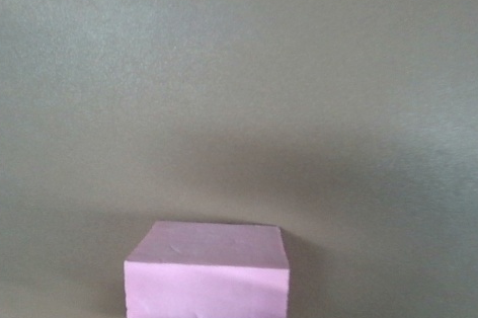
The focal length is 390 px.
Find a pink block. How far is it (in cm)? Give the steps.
Position in the image: (206, 285)
Endpoints: (127, 306), (285, 313)
Apparent span = sqrt((285 - 127)**2 + (313 - 306)**2) = 158 px
Physical span ~ 6.2 cm
Distance from the camera = focal length * physical span / apparent span = 390 * 6.2 / 158 = 15.3 cm
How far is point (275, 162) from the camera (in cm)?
19.7
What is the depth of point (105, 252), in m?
0.21
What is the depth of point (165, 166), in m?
0.20
